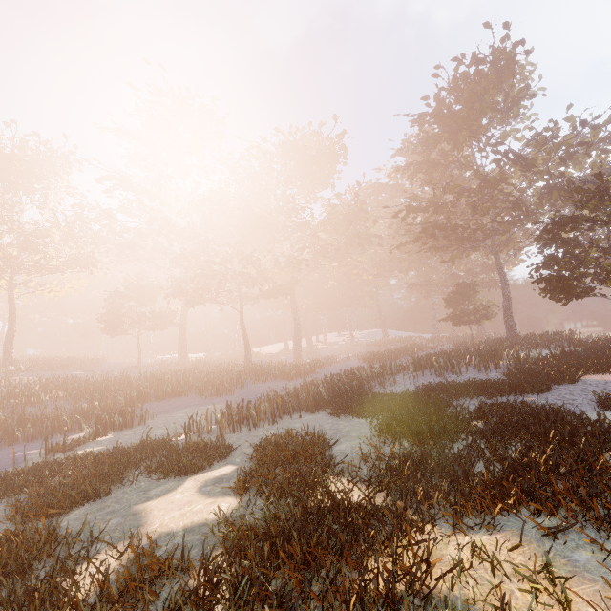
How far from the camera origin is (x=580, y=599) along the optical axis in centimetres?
327

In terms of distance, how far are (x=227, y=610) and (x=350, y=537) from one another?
2.09 metres

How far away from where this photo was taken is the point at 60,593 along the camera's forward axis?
446 cm

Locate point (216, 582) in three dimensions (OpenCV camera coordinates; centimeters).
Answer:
(-117, 363, 399)

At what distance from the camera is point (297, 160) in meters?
45.8

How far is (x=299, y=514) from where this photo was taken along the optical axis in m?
5.21

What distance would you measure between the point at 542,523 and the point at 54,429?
23.3 meters

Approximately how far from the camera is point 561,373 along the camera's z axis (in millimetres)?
12898

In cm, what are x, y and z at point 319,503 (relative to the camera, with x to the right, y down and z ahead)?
(26, 366, 564)

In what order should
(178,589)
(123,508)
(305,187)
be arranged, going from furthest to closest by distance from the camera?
(305,187), (123,508), (178,589)

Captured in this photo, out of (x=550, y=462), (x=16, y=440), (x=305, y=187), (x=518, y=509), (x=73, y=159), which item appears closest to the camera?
(x=518, y=509)

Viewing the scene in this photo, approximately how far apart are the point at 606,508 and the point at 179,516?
7.45 m

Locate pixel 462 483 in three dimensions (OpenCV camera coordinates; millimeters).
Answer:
(2793, 3167, 5434)

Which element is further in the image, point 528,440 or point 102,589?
point 528,440

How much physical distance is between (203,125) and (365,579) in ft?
178

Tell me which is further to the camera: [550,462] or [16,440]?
[16,440]

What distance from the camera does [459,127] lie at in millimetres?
28219

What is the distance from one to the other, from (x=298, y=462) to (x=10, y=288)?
42.7m

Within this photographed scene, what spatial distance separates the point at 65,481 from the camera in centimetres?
900

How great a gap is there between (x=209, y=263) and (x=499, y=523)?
3366 cm

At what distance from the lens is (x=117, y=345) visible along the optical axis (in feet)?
261

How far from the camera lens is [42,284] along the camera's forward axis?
4288 centimetres

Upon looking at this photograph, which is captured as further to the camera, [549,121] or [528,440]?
[549,121]
